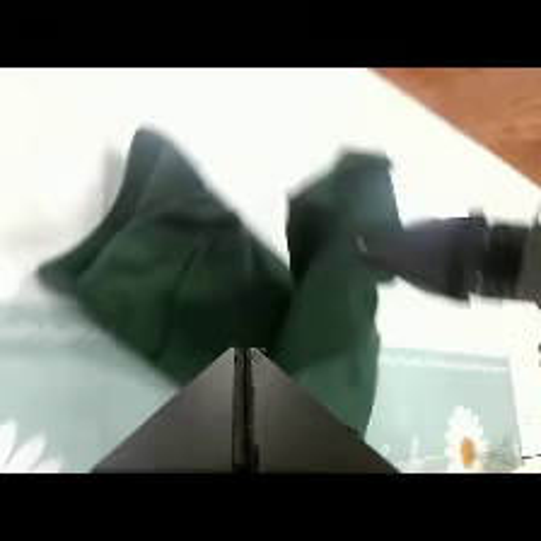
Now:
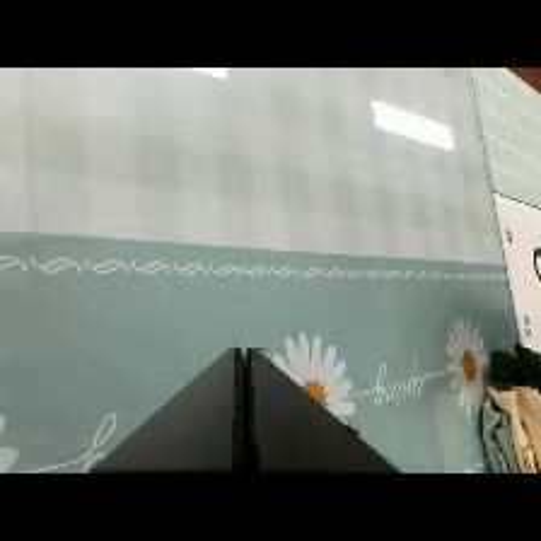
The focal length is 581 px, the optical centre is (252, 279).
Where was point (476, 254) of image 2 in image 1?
[481, 346]
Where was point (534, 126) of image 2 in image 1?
out of view
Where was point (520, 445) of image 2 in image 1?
out of view
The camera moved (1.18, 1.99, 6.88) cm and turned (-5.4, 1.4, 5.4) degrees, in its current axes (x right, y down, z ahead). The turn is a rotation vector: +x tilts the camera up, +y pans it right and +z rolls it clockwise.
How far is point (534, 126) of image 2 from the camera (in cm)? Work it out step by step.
Same point in image 1: out of view, so can't triangulate
Depth ≈ 110.4 cm
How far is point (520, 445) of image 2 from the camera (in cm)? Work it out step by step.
Same point in image 1: out of view, so can't triangulate
Depth ≈ 67.7 cm
